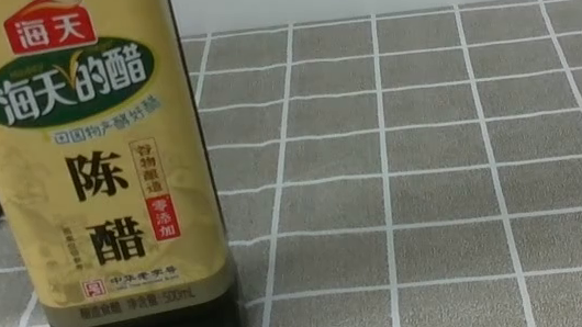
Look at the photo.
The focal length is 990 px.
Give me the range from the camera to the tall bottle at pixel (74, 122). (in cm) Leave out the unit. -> 30.8
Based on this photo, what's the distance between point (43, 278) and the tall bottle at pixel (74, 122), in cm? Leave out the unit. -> 6.1
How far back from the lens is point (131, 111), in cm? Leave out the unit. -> 31.1
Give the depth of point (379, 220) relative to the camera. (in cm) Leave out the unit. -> 42.5
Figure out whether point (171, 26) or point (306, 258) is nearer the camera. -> point (171, 26)
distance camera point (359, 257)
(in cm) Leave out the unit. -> 40.6
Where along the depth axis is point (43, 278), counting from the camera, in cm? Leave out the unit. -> 33.7
